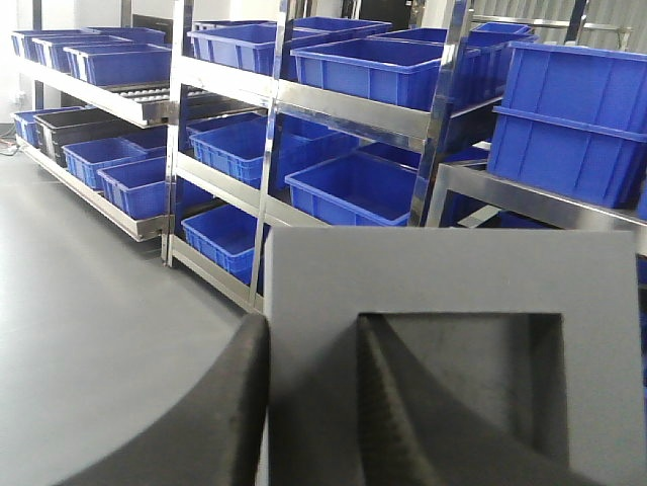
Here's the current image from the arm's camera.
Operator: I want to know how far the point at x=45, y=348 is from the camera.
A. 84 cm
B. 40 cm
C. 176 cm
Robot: C
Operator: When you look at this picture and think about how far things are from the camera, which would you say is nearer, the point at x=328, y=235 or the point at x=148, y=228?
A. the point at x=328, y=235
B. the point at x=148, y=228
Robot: A
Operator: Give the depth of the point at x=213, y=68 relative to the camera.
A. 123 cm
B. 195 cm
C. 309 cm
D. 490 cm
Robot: B
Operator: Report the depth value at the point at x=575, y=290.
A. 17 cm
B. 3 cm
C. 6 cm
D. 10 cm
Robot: A
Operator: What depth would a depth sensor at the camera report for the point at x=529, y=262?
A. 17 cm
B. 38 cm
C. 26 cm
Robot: A
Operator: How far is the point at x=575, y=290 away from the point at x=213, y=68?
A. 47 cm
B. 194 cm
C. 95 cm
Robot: B
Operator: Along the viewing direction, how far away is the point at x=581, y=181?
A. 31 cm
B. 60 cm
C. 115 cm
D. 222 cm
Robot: C
